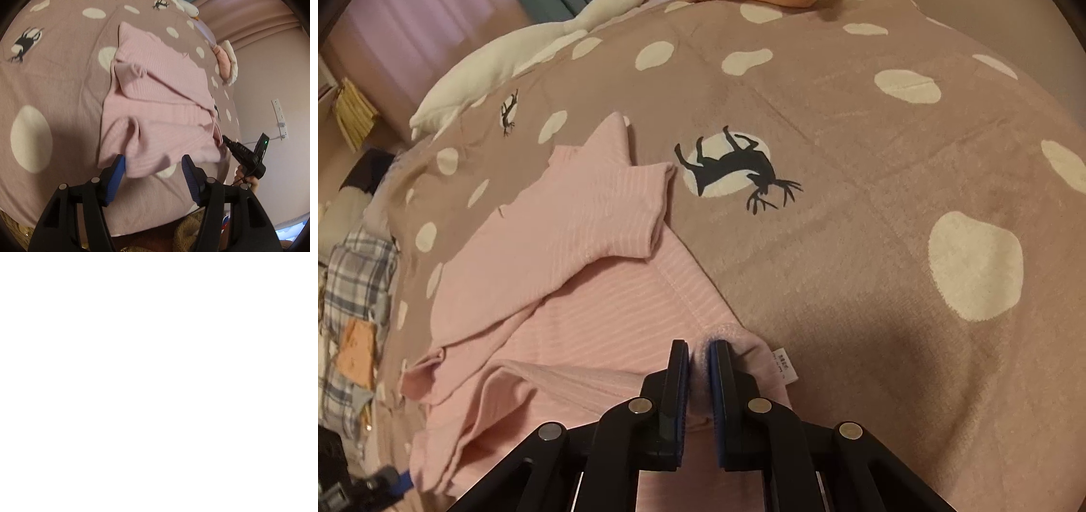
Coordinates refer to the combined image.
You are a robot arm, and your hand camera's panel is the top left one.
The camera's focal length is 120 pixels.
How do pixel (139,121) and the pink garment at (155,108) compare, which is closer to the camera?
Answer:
Closer: pixel (139,121)
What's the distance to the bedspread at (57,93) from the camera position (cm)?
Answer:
10.6 cm.
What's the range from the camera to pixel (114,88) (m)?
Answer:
It's about 0.161 m away.
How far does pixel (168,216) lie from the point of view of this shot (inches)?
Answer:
Close to 6.6 in.
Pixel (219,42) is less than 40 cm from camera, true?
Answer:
no
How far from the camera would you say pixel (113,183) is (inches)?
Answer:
Maybe 3.1 in.
